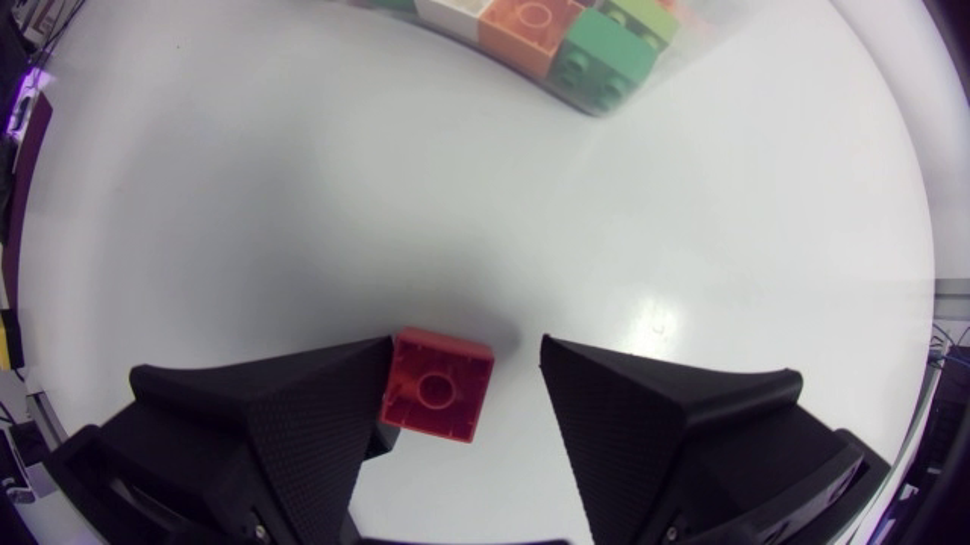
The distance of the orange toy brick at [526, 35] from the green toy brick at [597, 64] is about 0.028 meters.
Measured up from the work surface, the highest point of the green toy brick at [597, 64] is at 0.036 meters.
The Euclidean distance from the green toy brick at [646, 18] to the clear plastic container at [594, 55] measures 0.035 meters.
